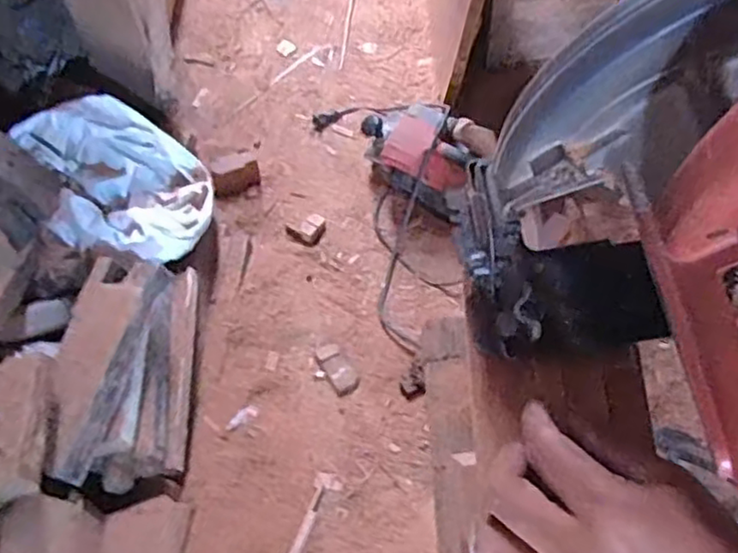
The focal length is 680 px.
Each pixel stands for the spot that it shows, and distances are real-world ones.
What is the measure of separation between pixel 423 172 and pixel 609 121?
43.13 inches

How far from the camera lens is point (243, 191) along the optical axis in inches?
59.95

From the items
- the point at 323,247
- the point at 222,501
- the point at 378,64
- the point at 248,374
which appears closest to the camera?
the point at 222,501

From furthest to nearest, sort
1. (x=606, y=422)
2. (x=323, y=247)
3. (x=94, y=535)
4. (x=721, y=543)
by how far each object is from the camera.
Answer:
(x=323, y=247), (x=94, y=535), (x=606, y=422), (x=721, y=543)

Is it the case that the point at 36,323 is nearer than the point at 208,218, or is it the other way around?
the point at 36,323

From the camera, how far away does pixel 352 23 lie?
176.3cm

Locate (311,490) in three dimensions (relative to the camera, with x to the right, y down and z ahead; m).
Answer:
(-0.095, 0.359, 1.146)

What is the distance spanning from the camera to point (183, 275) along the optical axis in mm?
1299

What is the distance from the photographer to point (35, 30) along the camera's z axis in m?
1.53

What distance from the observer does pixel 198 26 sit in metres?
1.70

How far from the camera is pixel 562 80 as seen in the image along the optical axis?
301 mm

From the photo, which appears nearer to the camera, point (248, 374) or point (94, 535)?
point (94, 535)

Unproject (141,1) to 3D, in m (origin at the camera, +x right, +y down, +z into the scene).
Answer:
(-0.464, -0.563, 1.421)

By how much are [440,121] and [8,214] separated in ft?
2.68

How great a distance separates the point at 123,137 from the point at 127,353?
0.46 m

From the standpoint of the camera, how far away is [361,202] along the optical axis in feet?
5.04

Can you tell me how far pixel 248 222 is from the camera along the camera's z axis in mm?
1499

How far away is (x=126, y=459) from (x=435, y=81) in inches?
42.77

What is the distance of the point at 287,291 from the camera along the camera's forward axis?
1425mm

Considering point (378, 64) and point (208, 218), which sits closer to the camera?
point (208, 218)

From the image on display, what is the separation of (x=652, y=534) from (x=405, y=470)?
2.966 feet

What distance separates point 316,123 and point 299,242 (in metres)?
0.31

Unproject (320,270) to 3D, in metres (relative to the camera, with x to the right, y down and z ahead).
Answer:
(-0.103, -0.012, 1.457)
